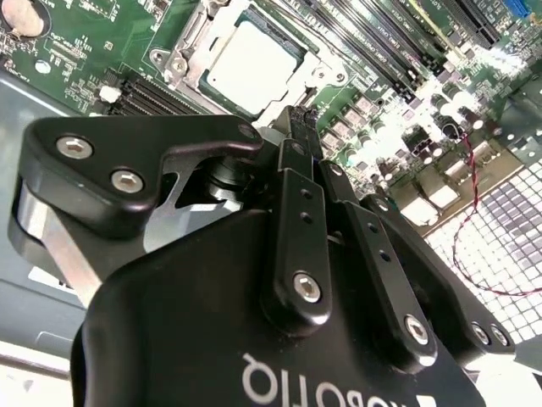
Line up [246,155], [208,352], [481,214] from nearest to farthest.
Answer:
[208,352] → [246,155] → [481,214]

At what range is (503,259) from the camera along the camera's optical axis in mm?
189

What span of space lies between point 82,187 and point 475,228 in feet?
0.74

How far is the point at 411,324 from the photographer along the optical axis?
0.08 metres

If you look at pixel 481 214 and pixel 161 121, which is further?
pixel 481 214

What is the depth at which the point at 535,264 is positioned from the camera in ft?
0.57

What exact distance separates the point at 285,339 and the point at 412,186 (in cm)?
20.9

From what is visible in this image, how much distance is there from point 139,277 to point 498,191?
0.23m

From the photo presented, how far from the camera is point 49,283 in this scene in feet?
0.47

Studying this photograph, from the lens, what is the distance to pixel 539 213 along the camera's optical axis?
0.18 m

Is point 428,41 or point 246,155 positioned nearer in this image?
point 246,155

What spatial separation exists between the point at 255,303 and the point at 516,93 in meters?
0.24

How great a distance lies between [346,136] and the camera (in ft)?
0.76

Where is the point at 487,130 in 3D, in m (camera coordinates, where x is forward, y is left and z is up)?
(0.224, -0.147, 0.049)

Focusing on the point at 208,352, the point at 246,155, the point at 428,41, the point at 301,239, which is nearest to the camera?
the point at 208,352

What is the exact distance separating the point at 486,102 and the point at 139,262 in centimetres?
24.1

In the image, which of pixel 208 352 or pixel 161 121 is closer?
pixel 208 352

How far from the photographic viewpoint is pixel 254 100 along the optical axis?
208 millimetres

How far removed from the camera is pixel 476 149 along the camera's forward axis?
0.22m

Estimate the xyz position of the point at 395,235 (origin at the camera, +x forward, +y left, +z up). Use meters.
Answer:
(0.119, -0.045, -0.012)

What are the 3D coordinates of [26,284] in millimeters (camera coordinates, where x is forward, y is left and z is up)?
(137, 100, -34)

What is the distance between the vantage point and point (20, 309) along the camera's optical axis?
130 millimetres
